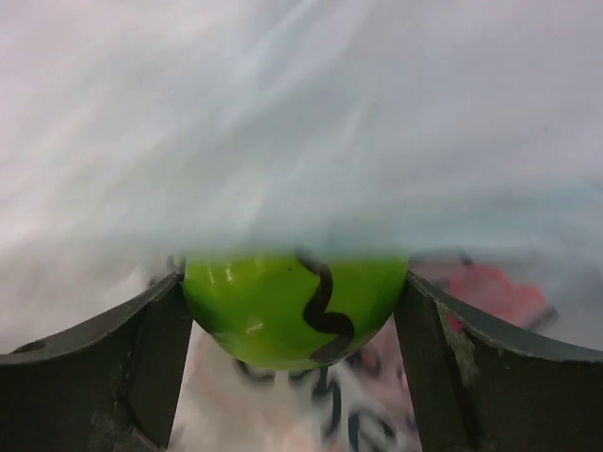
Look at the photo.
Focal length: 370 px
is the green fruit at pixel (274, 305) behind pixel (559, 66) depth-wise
No.

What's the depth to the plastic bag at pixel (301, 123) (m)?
Around 0.21 m.

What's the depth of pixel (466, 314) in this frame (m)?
Around 0.10 m.

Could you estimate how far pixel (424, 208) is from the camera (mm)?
Around 187 mm.

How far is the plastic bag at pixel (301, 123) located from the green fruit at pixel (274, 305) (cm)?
Around 13 cm.

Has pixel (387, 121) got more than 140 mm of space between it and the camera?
Yes.

